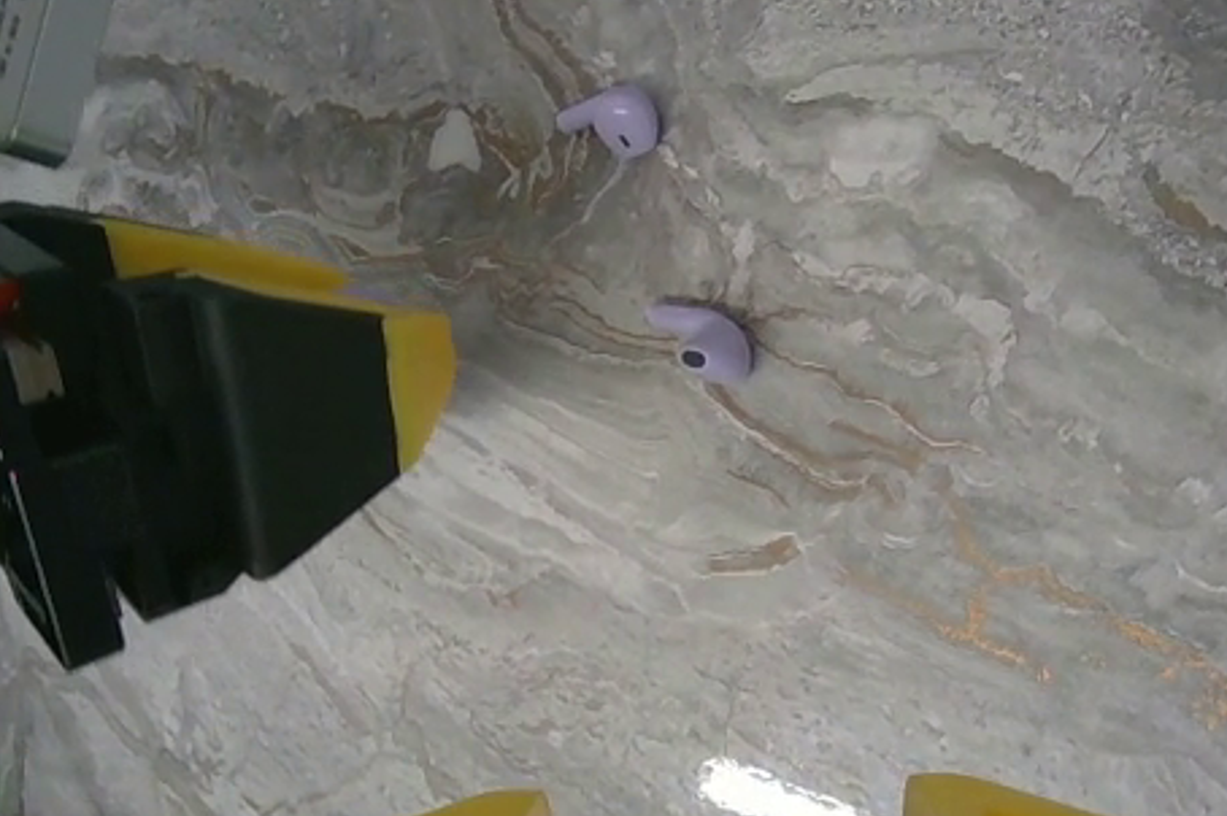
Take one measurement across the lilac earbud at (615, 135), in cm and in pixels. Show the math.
Physical size ≈ 1.6 cm
Edges: (598, 96), (625, 158)
Size in pixels = √((625 - 598)² + (158 - 96)²) = 68 px
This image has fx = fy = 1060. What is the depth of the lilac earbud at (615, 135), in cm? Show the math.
Depth = focal length · physical size / size in pixels = 1060 · 1.6 / 68 = 24.9 cm
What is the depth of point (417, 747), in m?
0.304
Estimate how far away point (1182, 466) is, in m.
0.187
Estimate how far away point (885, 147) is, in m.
0.221
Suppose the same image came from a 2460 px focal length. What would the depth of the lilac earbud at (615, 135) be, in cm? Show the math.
Depth = focal length · physical size / size in pixels = 2460 · 1.6 / 68 = 57.9 cm
